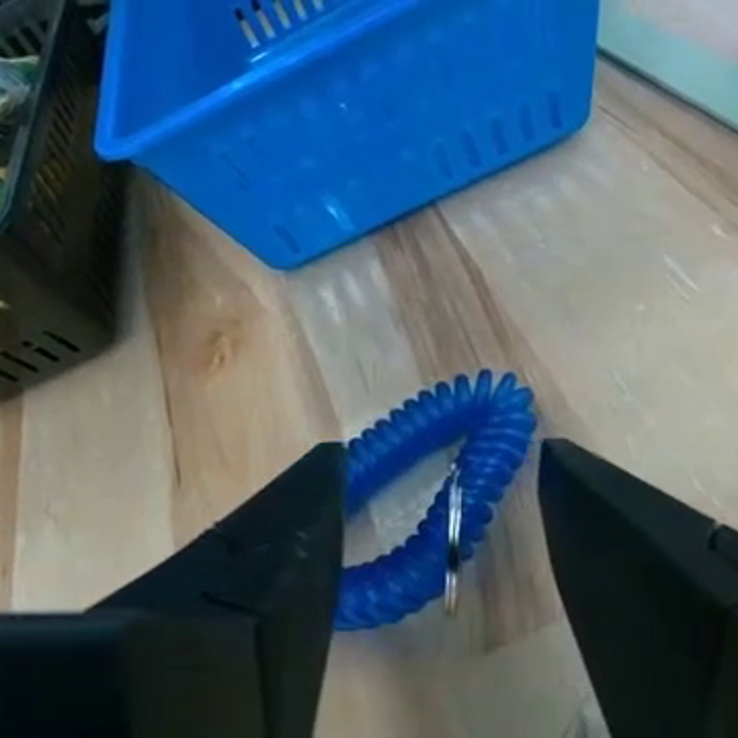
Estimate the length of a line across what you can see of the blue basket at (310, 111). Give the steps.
Physical span ≈ 10.6 cm
Edge pixels: (97, 134), (568, 134)
Span in the image = 568 - 97 = 471 px
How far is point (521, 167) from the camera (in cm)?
16.9
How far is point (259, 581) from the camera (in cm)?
6.4
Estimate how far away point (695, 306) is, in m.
0.129
